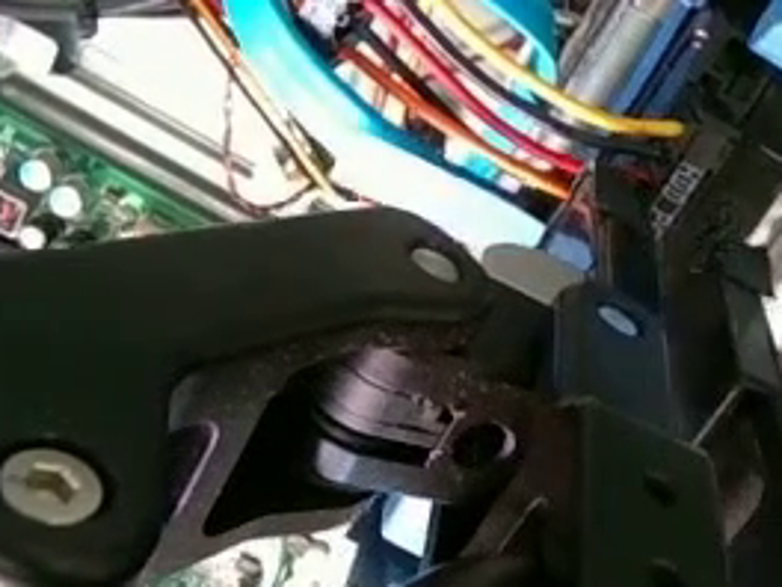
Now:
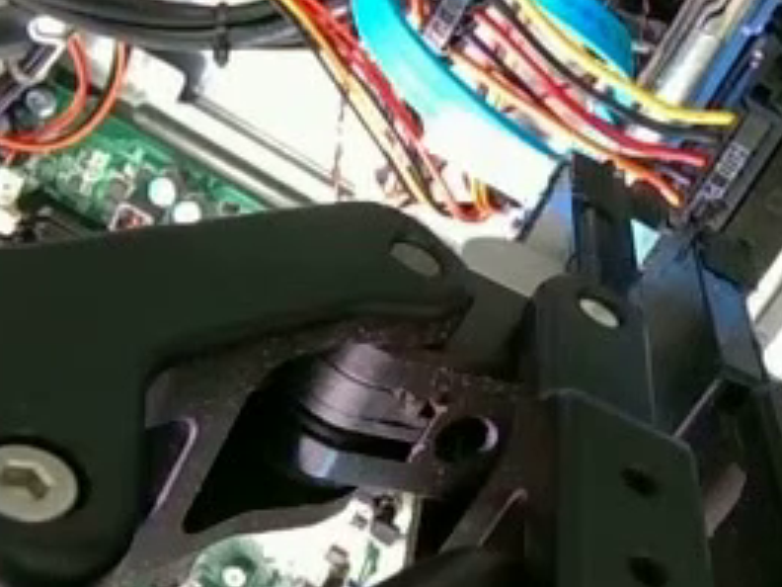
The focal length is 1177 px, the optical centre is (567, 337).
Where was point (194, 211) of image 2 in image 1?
[72, 197]
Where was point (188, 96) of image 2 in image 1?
[62, 66]
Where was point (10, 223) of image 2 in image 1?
out of view
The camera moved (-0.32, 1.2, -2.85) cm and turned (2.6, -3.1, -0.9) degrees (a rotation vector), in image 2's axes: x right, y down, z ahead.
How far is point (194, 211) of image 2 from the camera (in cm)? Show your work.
Match in image 1: (72, 197)
Lens distortion: small
Corrected for the turn = (72, 197) rotated by (-2.6, 3.1, 0.9) degrees = (149, 246)
Parallax in x = 149 - 194 = -45 px
Pixels from centre = 149 - 567 = -418 px
Depth = (focal length * move right - pixels from centre * move ahead) / parallax = (1177 * (-0.32) - (-418) * (-2.85)) / (-45) = (-376.64 - 1191.3) / (-45) = -1567.94 / (-45) = 34.8 cm
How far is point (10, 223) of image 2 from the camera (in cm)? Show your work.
Match in image 1: out of view, so can't triangulate
Depth: about 33.5 cm
